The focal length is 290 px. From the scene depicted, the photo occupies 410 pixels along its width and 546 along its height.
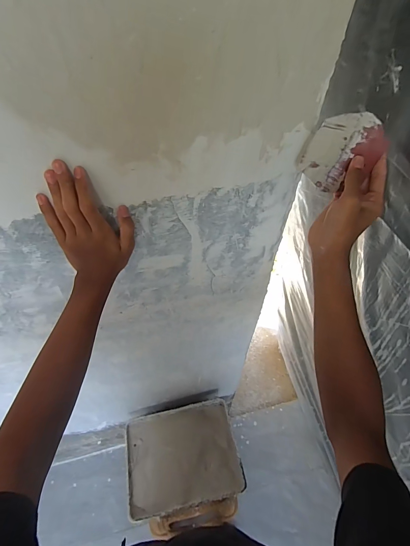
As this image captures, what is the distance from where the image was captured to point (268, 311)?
5.766 feet

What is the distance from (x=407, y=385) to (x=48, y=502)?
1.441 meters

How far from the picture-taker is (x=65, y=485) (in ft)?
4.130

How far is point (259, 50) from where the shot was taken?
29.2 centimetres

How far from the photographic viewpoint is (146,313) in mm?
593

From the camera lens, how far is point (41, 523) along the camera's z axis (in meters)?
1.181

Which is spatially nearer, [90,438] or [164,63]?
[164,63]

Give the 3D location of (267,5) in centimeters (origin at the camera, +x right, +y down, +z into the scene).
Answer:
(5.7, -24.3, 26.7)

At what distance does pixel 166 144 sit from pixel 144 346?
0.483 m

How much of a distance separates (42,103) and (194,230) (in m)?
0.243

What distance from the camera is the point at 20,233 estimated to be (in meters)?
0.392

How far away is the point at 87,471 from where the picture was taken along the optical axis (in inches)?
51.03

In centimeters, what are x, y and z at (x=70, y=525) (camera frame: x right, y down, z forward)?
(-54.3, 102.0, 119.0)

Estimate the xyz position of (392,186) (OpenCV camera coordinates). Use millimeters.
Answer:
(252, -116, 396)

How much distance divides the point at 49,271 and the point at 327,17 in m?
0.463

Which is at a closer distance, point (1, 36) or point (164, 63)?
point (1, 36)

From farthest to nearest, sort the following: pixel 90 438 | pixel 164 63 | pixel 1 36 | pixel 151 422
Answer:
pixel 90 438, pixel 151 422, pixel 164 63, pixel 1 36

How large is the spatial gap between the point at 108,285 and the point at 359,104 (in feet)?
1.417

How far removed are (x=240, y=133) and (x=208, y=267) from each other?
238mm

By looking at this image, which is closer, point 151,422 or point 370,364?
point 370,364

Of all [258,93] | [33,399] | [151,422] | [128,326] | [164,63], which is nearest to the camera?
[164,63]

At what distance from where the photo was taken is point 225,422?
39.89 inches

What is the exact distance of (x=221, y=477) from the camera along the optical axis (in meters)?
0.923
